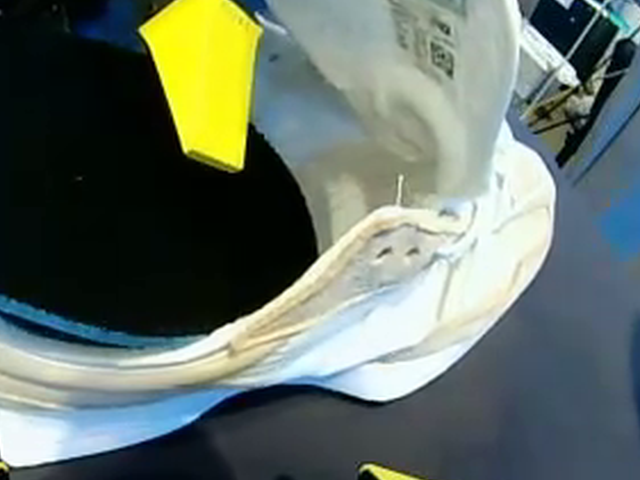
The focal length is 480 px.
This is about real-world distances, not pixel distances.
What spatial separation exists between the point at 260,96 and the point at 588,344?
0.246 meters

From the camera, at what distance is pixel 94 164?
83mm

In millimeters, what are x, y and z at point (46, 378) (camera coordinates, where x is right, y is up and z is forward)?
(-61, -31, 92)

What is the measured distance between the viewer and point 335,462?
0.595 feet

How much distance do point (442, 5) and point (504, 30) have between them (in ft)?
0.062

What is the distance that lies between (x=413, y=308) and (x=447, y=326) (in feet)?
0.082

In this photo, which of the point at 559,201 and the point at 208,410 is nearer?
the point at 208,410

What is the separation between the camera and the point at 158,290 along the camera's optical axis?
90 millimetres

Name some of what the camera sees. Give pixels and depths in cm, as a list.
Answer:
- white padded tongue [397, 7]: 11.6 cm

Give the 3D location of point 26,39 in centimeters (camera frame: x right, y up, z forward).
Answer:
(-5.4, 4.2, 7.6)

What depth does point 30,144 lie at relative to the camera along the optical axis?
0.071 meters

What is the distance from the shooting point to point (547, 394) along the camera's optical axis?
235 millimetres

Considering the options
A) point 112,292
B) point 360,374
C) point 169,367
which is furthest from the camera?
point 360,374

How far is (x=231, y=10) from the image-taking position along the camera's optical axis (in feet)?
0.332

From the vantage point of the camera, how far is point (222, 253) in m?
0.109

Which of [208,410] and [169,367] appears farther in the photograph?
[208,410]

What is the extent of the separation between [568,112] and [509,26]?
2424 mm

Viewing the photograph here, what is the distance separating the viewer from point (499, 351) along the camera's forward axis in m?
0.240
